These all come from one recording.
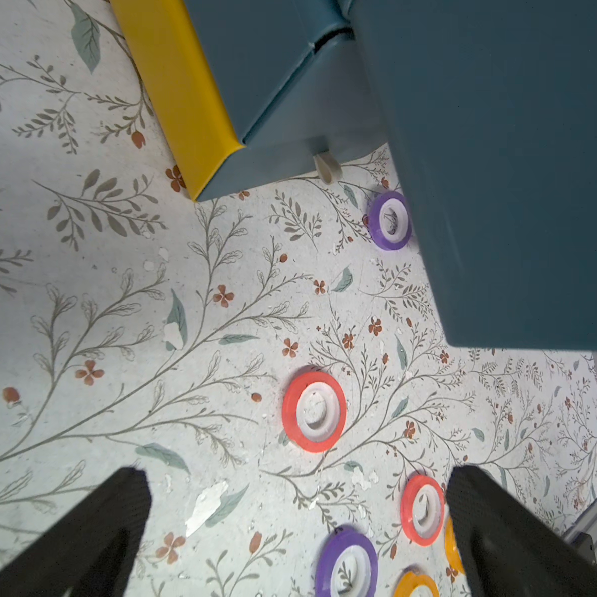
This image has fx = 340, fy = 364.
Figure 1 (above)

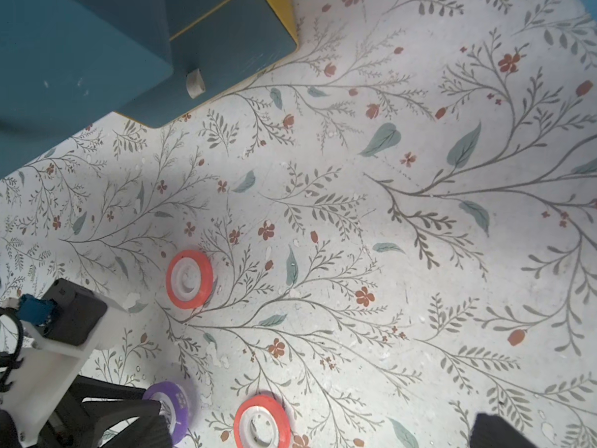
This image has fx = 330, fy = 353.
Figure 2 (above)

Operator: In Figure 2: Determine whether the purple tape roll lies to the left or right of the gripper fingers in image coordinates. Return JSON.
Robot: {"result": "left"}
